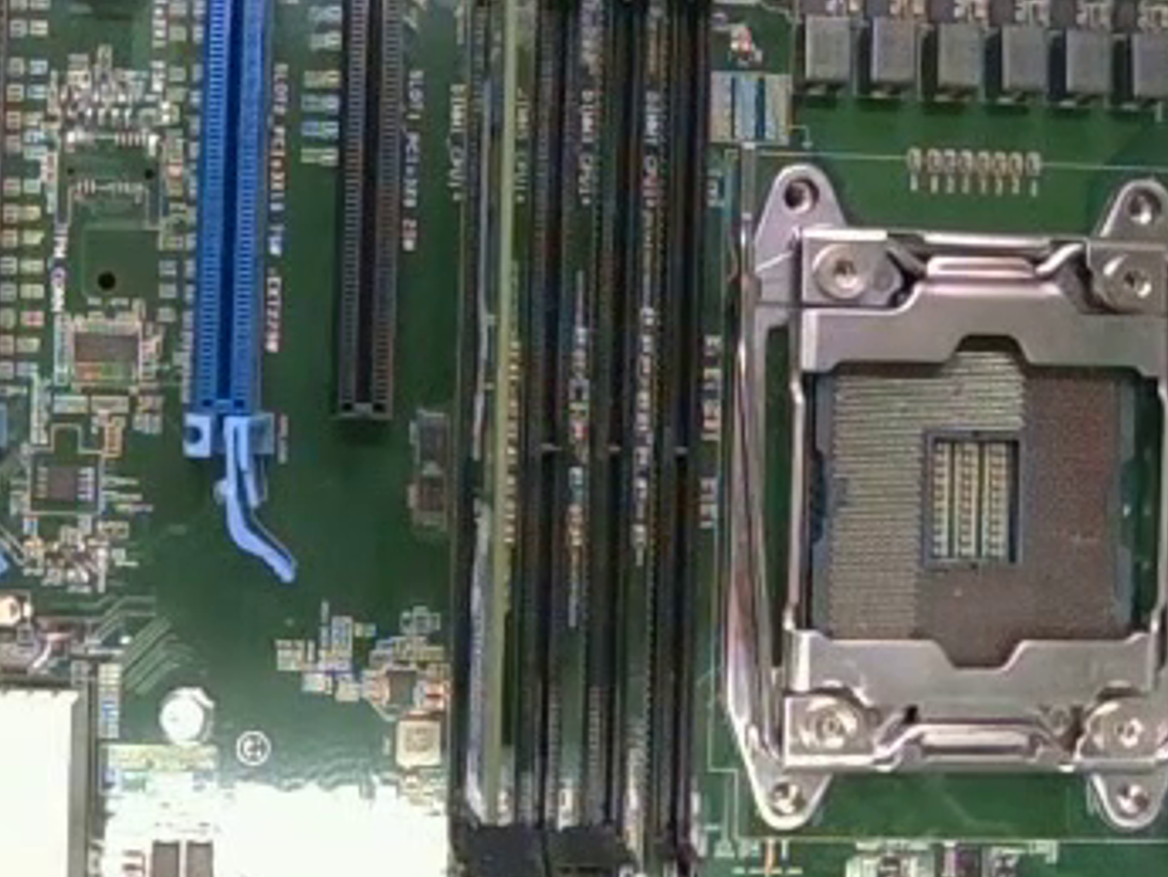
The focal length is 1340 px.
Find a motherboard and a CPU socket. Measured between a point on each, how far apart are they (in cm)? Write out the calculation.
Motherboard: at (357, 208), depth ≈ 20.4 cm
CPU socket: at (980, 570), depth ≈ 20.8 cm
Gap across the image ≈ 11.2 cm
Depth gap = 20.8 − 20.4 = 0.4 cm
Straight-line distance = √(gap across the image² + depth gap²) = √(11.2² + 0.4²) = 11.2 cm
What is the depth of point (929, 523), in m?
0.21
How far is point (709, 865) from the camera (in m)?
0.21
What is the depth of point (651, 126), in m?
0.21
